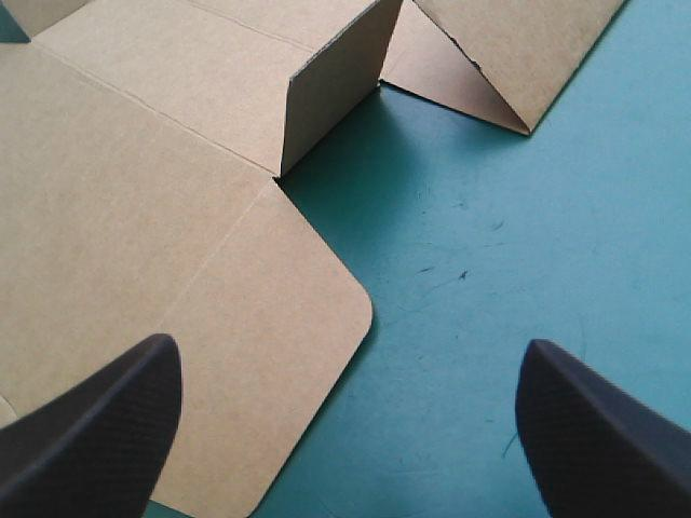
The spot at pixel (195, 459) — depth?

About 24.6 cm.

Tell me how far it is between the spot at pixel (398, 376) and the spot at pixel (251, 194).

About 13.9 cm.

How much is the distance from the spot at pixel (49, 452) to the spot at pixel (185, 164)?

About 28.4 cm.

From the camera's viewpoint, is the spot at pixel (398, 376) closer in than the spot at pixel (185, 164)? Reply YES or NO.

YES.

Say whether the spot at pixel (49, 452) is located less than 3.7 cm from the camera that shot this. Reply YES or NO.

NO.

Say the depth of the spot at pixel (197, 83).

About 37.7 cm.

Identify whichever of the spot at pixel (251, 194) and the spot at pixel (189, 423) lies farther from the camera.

The spot at pixel (251, 194).

